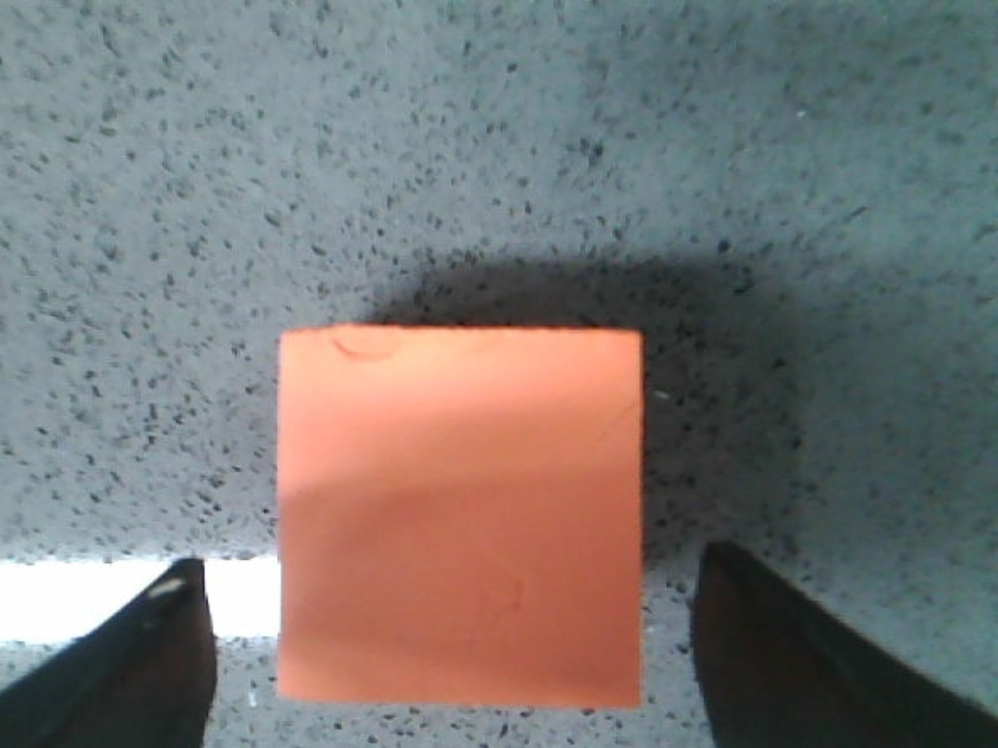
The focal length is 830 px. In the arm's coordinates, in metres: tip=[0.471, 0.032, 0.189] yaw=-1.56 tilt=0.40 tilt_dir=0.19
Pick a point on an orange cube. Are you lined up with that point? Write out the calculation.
Orange cube: pixel (459, 464)
Going straight down, the gripper lands at: (469, 609)
Gap right in the picture: about -0.001 m
Gap up in the picture: about 0.021 m
Picture right, in the arm's axes = (cos(yaw), sin(yaw)) = (cos(-1.56), sin(-1.56)) = (0.011, -1.000)
Picture up, in the arm's axes = (-sin(yaw), cos(yaw)) = (1.000, 0.011)
Move = gap right * picture right + gap up * picture up = -0.001 * (0.011, -1.000) + 0.021 * (1.000, 0.011) = (0.021, 0.001) m
Goal = tip + move = (0.471, 0.032) + (0.021, 0.001) = (0.492, 0.033) m
Length of the move = sqrt(0.021^2 + 0.001^2) = 0.021 m
Lined up (within 0.02 m)? 0.021 >= 0.02, so no
